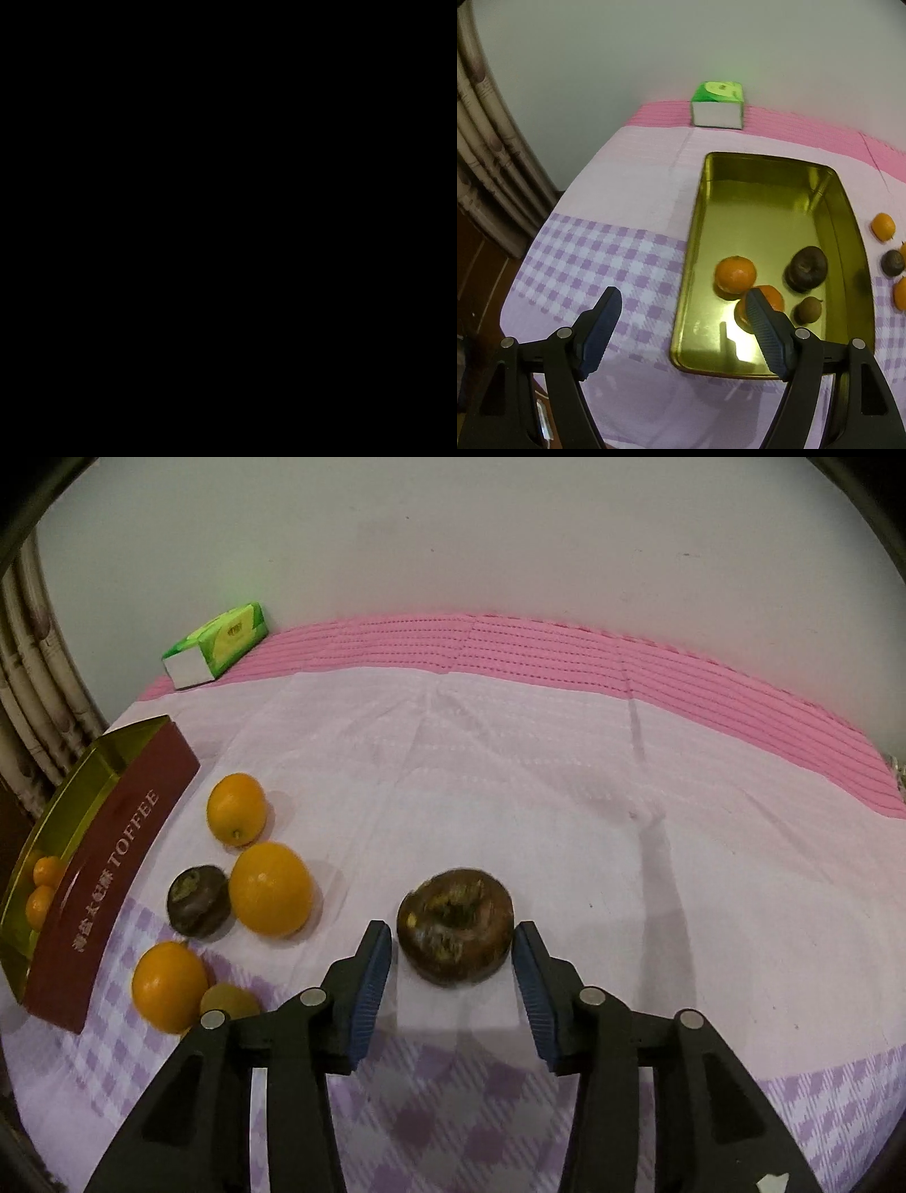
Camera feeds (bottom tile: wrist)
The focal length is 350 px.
Before I do anything, I need to know how wide the dark brown fruit at 456,932 is. Measure in cm. -> 4.0 cm.
Is the cloth at 566,773 nearer to the camera than the dark brown fruit at 456,932, or the other way round? -> The dark brown fruit.
distance from camera to the small brown fruit at 228,1000 in cm? -> 10.2 cm.
